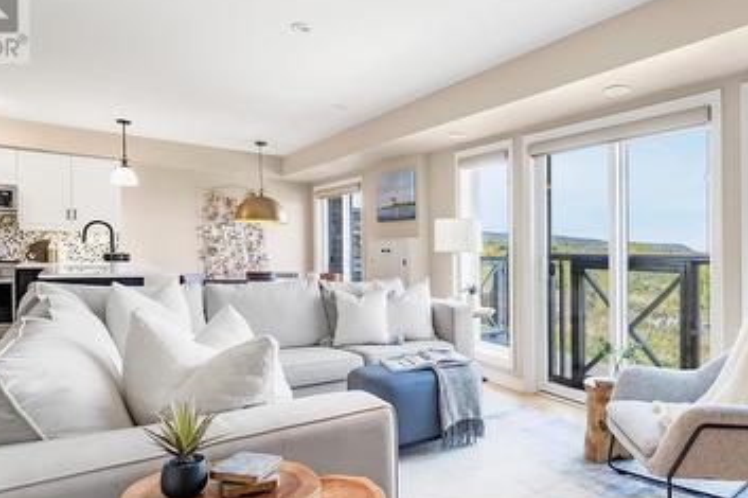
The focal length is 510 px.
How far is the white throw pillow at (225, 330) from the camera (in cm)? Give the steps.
Endpoints: (199, 343), (234, 307)
Physical size ≈ 19.7 cm
Size in the image = √((234 - 199)² + (343 - 307)²) = 50 px
Depth = focal length × physical size / size in the image = 510 × 19.7 / 50 = 200.9 cm
